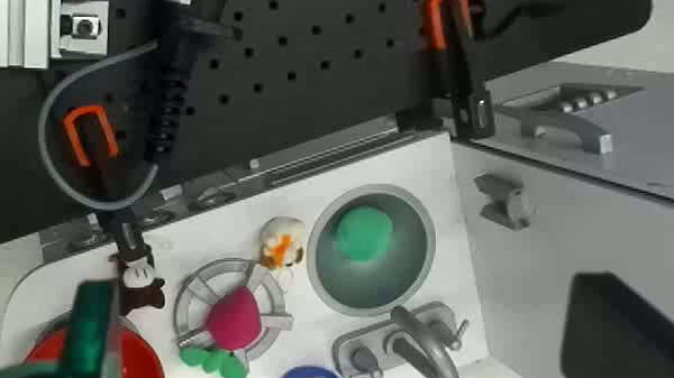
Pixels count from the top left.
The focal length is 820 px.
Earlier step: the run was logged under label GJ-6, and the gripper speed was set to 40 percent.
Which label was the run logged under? GJ-6
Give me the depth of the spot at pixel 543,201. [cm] 89.0
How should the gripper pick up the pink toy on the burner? Gently, from above, gripping its sides.
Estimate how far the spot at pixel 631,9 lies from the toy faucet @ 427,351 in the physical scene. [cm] 47.2
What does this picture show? It shows a toy kitchen with a sink, a faucet, a burner and several colourful toy items, seen from a camera above the counter.
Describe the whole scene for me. The view looks down on a white toy kitchen counter with a round grey sink, a grey faucet and a grey burner ring. A green item sits in the sink, a pink toy with green leaf-like parts rests on the burner, and a small white and orange toy lies between them. A black panel with rows of holes fills the top of the view, and red and blue items are partly visible along the bottom.
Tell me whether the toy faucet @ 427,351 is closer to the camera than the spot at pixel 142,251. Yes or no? no
